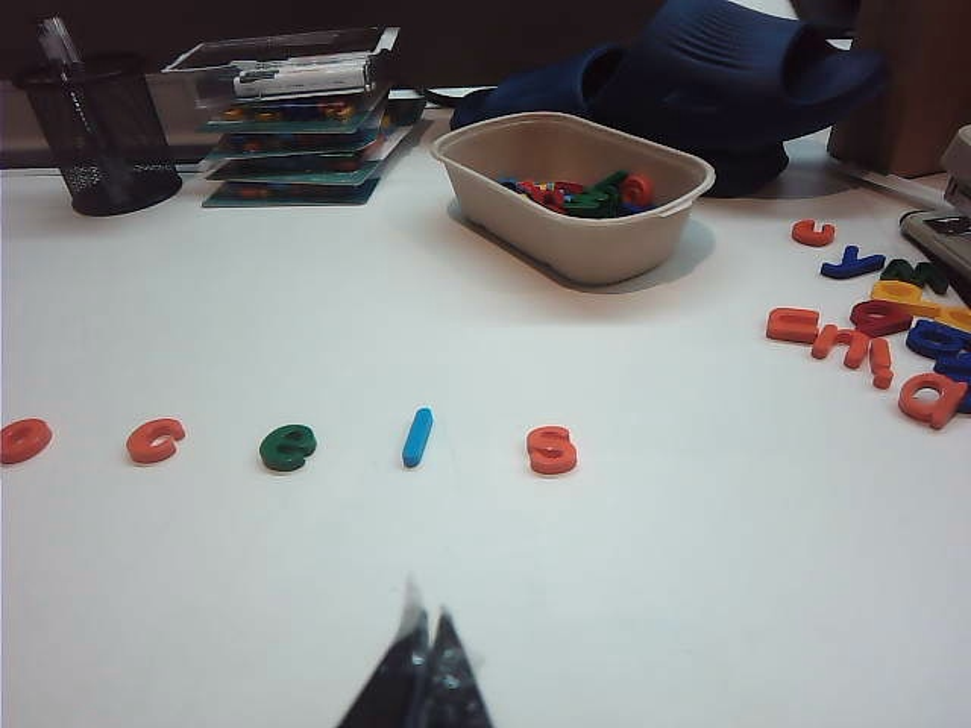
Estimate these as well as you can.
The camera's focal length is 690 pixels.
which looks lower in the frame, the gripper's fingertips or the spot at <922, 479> The gripper's fingertips
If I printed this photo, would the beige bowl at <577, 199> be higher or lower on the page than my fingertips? Higher
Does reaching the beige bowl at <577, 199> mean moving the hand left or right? Right
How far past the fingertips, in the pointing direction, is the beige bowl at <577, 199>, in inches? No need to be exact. Approx. 15 in
